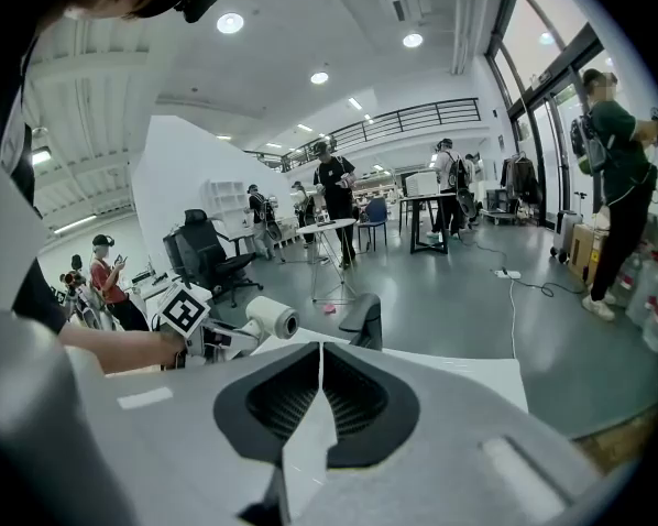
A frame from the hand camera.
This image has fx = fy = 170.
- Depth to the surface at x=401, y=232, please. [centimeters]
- 319.9 cm
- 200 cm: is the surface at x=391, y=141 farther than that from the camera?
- Yes
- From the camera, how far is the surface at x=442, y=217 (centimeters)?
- 173.6 cm
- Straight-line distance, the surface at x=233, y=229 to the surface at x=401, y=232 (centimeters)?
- 354.8 cm
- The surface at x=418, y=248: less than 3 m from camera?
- Yes
